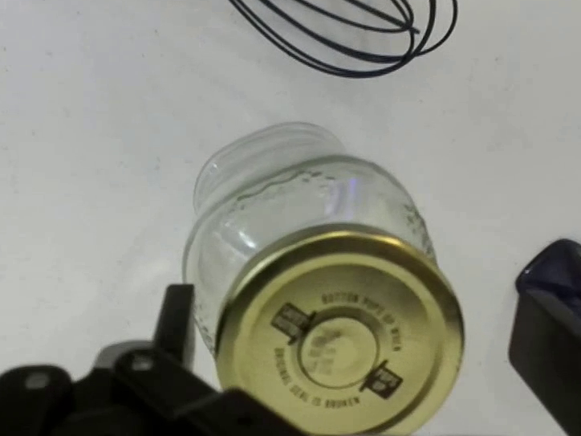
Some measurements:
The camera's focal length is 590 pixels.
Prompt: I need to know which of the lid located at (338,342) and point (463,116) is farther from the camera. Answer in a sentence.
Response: Measured from the camera, the farther of the lid located at (338,342) and point (463,116) is point (463,116).

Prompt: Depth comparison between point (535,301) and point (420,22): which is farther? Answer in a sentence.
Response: Between point (535,301) and point (420,22), the object deeper in the scene is point (420,22).

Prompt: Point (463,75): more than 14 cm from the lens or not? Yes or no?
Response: Yes

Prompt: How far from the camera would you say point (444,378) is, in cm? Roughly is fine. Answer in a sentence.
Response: The distance from the camera to point (444,378) is 16 cm.

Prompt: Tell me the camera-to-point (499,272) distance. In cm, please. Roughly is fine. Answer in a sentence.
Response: The distance between the lens and point (499,272) is 35 cm.

